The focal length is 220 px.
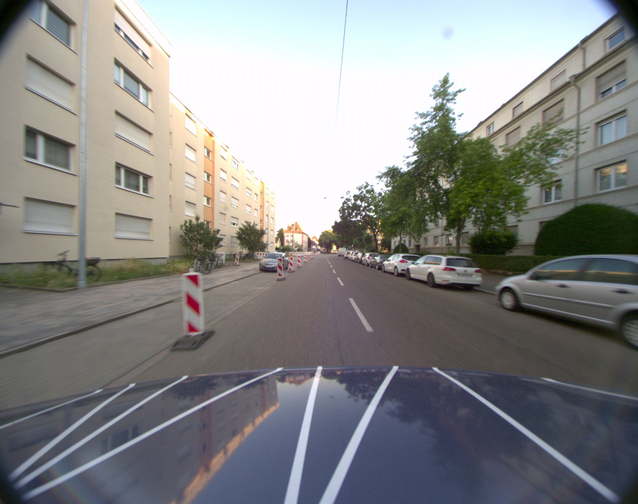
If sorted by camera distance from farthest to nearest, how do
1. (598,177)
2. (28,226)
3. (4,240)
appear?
1. (598,177)
2. (28,226)
3. (4,240)

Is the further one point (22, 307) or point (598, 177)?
point (598, 177)

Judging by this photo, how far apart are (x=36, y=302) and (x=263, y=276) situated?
373 inches

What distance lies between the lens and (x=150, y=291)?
864 centimetres

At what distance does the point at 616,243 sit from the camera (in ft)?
31.7

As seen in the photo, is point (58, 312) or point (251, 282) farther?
point (251, 282)

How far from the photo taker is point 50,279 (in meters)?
8.03

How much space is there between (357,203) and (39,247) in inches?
1352

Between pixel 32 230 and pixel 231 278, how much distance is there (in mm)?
7829

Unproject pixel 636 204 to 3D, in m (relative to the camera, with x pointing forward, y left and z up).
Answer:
(12.73, -17.99, 2.81)

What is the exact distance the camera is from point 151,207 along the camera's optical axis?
1443 cm

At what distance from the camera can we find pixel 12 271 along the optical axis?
801cm

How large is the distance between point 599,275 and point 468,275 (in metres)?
4.63

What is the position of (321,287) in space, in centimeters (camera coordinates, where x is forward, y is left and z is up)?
(1049, -6, -155)

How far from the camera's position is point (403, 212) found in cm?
2606

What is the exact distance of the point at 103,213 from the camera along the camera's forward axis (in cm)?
1149

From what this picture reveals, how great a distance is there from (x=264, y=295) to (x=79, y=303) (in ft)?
17.6

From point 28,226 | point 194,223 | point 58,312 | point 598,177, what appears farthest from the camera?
point 194,223

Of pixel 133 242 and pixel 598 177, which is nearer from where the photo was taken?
pixel 133 242

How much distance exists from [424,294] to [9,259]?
50.7 feet

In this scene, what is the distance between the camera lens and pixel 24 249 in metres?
8.65

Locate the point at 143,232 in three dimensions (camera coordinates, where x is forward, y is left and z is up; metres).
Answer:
(14.07, 11.11, 1.37)

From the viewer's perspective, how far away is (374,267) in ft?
68.4
